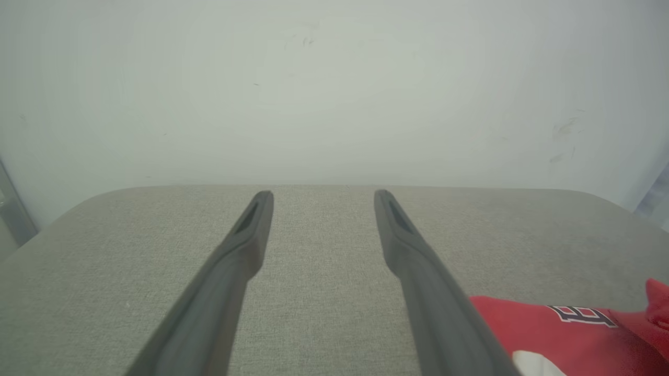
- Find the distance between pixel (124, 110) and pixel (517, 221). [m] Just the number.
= 0.809
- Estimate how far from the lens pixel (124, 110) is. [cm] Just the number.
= 55.2
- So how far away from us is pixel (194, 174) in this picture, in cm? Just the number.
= 63.6
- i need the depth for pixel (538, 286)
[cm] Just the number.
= 29.6
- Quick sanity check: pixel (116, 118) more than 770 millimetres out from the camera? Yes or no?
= no
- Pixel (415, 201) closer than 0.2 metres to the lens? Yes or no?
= no
